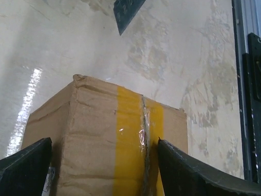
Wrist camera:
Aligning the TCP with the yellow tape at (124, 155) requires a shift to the right.
